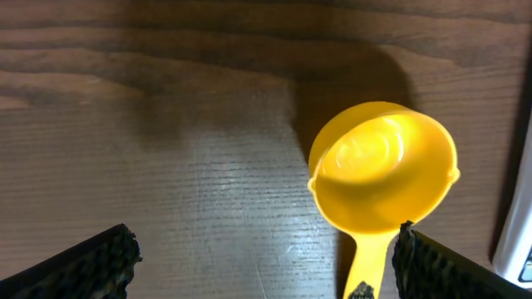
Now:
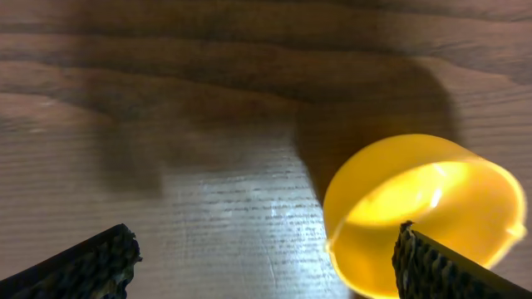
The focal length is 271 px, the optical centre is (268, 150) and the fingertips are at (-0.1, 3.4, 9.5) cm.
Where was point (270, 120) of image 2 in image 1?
[267, 94]
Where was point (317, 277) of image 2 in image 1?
[306, 230]
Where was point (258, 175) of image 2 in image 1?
[258, 140]
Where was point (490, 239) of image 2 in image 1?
[436, 183]
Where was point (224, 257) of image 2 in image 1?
[229, 211]
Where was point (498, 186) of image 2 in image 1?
[437, 137]
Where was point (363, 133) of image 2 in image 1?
[340, 106]
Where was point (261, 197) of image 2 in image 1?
[260, 159]
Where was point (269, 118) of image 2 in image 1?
[267, 93]
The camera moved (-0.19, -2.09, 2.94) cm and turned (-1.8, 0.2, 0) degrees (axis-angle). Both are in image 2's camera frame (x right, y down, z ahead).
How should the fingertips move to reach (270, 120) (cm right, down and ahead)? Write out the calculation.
Same point in image 1: (267, 94)
Lens distortion: small
Without the rotation = (267, 94) rotated by (1.8, -0.2, 0) degrees = (266, 85)
Parallax in y = 85 - 120 = -35 px
Pixels from centre = 85 - 150 = -65 px
Depth = (focal length × move down - pixels from centre × move ahead) / parallax = (271 × (-2.09) - (-65) × 2.94) / (-35) = (-566.39 - (-191.1)) / (-35) = -375.29 / (-35) = 10.7 cm
Right of the camera = (x - centre x) × depth / focal length = (270 - 268) × 10.7 / 271 = 0.1 cm
Down from the camera = (y - centre y) × depth / focal length = (120 - 150) × 10.7 / 271 = -1.2 cm
Offset = (right, down, depth) - fingertips = (0.1, -1.2, 10.7) - (-0.1, 3.4, 9.5) = (0.2, -4.6, 1.2) cm
Between the fingers? no
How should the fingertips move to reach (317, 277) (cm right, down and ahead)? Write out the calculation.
Same point in image 1: (306, 230)
Lens distortion: small
Without the rotation = (306, 230) rotated by (1.8, -0.2, 0) degrees = (305, 221)
Parallax in y = 221 - 277 = -56 px
Pixels from centre = 221 - 150 = 71 px
Depth = (focal length × move down - pixels from centre × move ahead) / parallax = (271 × (-2.09) - 71 × 2.94) / (-56) = (-566.39 - 208.74) / (-56) = -775.13 / (-56) = 13.8 cm
Right of the camera = (x - centre x) × depth / focal length = (317 - 268) × 13.8 / 271 = 2.5 cm
Down from the camera = (y - centre y) × depth / focal length = (277 - 150) × 13.8 / 271 = 6.5 cm
Offset = (right, down, depth) - fingertips = (2.5, 6.5, 13.8) - (-0.1, 3.4, 9.5) = (2.6, 3.1, 4.3) cm
Between the fingers? no
